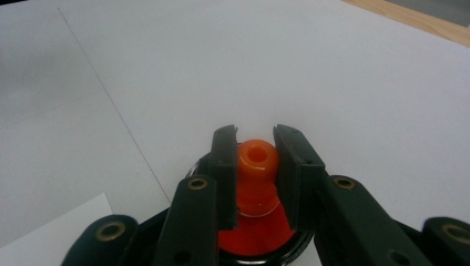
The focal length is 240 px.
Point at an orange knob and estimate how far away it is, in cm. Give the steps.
Pixel: (258, 157)
Endpoints: (258, 140), (258, 216)
Size in pixels = 216 - 140 = 76 px
Actual size ~ 3.1 cm
Depth = focal length * actual size / size in pixels = 240 * 3.1 / 76 = 9.8 cm
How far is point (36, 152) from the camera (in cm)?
15.6
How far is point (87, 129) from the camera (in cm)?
16.9
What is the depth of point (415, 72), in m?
0.206
